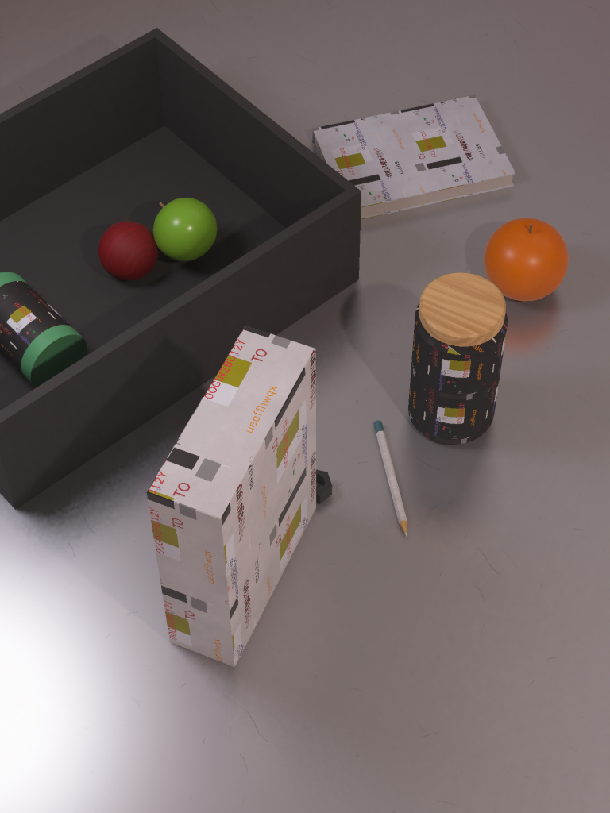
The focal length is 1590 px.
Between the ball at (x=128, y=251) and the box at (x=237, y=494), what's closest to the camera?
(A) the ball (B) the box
(B) the box
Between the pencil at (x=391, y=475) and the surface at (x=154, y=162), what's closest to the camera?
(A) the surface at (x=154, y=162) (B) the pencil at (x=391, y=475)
(B) the pencil at (x=391, y=475)
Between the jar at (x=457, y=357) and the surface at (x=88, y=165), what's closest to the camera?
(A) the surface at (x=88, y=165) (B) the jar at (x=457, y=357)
(B) the jar at (x=457, y=357)
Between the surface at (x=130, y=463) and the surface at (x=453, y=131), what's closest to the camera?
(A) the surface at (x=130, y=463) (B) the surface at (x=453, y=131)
(A) the surface at (x=130, y=463)
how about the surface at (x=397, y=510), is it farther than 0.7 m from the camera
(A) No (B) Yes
(B) Yes
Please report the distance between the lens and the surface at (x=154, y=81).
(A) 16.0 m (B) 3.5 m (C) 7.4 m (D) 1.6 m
(D) 1.6 m
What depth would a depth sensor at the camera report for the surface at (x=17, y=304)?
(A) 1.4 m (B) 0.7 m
(A) 1.4 m
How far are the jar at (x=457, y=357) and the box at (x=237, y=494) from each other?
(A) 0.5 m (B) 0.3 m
(B) 0.3 m
